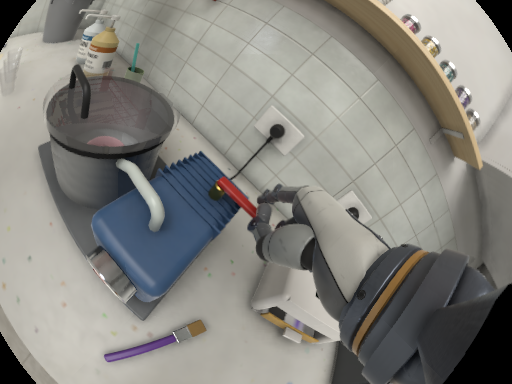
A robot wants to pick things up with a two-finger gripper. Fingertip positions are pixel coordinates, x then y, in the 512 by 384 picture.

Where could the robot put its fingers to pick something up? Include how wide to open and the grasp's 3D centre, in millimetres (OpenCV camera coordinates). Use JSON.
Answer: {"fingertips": [[150, 333], [162, 354]], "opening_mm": 34, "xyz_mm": [-131, 200, 142]}

